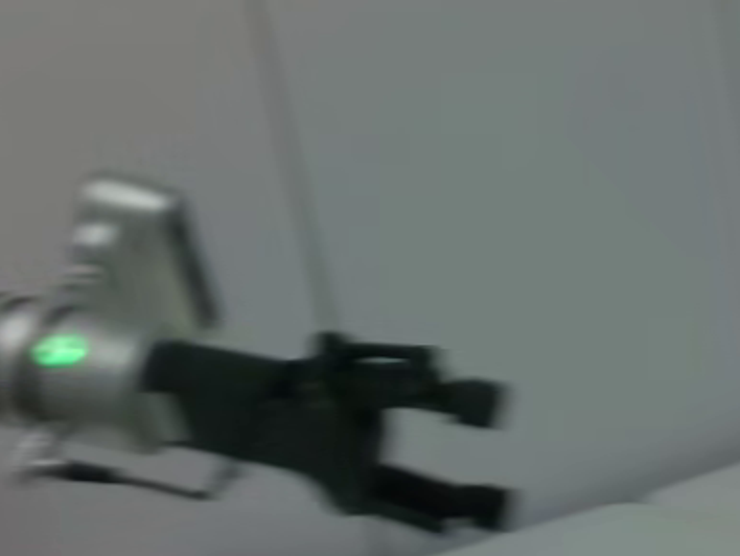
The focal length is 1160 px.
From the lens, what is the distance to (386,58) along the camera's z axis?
2.760ft

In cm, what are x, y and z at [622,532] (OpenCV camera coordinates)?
(17.5, 17.6, 78.8)

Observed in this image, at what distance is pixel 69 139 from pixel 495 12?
0.317m

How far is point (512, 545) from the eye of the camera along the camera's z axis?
2.669 ft

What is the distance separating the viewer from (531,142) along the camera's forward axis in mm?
874

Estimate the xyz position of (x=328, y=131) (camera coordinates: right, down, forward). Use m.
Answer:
(-0.028, -0.102, 0.827)

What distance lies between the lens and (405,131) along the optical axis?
0.844 m

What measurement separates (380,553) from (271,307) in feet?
0.639

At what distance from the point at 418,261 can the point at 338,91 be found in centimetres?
13.3

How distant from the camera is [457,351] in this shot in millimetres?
854

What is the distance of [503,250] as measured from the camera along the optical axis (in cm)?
86.6

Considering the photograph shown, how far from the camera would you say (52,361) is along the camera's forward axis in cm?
44.4

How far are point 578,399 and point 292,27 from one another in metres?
0.345

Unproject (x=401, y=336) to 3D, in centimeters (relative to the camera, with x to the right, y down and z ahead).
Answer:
(2.3, 4.2, 84.1)

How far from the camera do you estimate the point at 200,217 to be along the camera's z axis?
31.46 inches

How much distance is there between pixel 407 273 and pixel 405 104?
4.75 inches

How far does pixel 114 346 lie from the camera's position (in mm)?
443

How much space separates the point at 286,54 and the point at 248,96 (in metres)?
0.041
